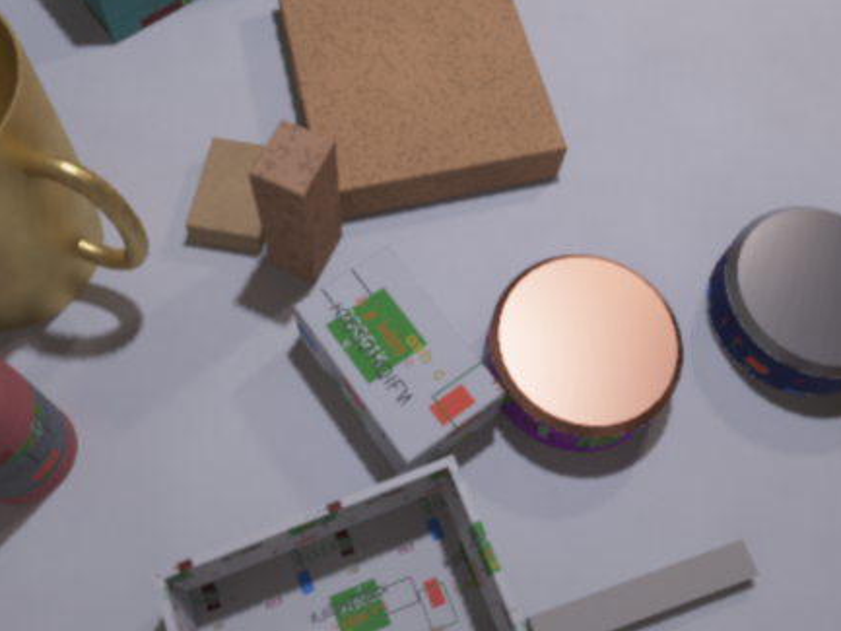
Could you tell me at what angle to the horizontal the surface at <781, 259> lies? 0°.
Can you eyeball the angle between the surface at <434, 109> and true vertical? 90°.
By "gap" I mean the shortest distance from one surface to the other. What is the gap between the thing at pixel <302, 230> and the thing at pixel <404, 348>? 1.7 cm.
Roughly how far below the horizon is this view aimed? 68°.
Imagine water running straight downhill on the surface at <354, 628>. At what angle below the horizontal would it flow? 0°.
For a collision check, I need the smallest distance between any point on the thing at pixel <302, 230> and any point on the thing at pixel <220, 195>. 0.7 cm.
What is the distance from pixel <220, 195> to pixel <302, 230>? 7.1 cm.
